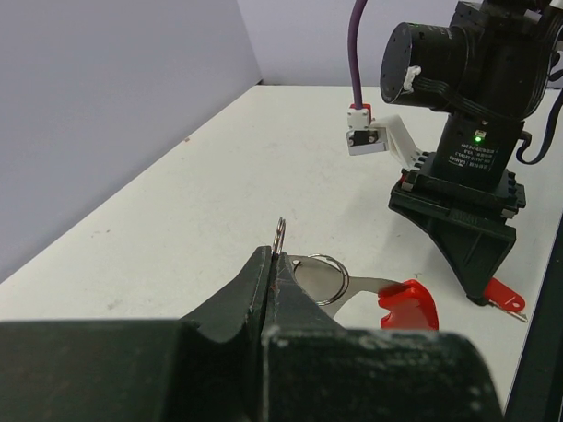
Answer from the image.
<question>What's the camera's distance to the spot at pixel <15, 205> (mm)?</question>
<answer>600</answer>
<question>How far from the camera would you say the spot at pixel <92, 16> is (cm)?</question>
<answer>63.0</answer>
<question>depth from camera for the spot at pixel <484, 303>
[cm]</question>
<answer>33.8</answer>
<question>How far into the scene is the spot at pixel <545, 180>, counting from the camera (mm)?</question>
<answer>429</answer>
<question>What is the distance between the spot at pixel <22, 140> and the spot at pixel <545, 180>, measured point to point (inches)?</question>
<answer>30.0</answer>
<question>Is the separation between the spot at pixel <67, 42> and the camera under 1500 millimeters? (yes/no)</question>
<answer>yes</answer>
